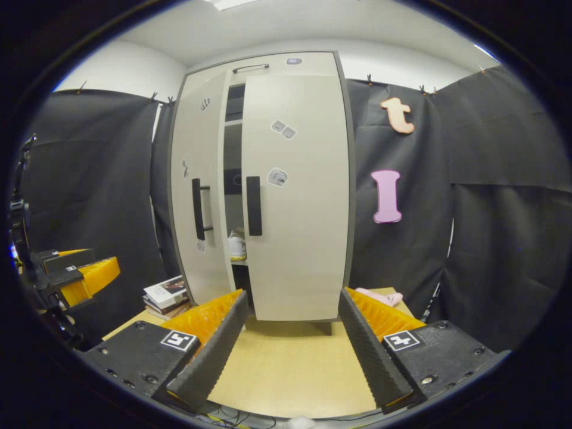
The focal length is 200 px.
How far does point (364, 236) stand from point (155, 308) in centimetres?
95.2

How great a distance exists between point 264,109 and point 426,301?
1.363m

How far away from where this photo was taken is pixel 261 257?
15.86 inches

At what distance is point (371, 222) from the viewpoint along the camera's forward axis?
82.7 centimetres

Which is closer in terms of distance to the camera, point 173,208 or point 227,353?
point 227,353

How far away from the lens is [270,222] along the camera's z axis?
38.5 cm

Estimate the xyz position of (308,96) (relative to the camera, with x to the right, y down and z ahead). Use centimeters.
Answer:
(4.5, -28.3, 33.0)

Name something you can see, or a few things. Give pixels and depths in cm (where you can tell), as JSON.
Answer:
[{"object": "light wooden table", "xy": [288, 369]}, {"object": "white shoe", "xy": [236, 245], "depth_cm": 45.9}]

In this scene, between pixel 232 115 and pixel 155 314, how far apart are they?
35.95 inches

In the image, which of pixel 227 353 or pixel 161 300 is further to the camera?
pixel 161 300

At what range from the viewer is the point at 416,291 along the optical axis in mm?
833

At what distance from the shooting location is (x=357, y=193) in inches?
32.44

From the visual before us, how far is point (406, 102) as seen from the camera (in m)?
0.664

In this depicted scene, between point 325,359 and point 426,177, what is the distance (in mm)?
944

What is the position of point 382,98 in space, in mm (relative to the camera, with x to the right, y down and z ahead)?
(482, -676, 705)

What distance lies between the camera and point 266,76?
1.079ft

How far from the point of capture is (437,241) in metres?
0.754

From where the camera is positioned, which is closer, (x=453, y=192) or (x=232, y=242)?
(x=232, y=242)
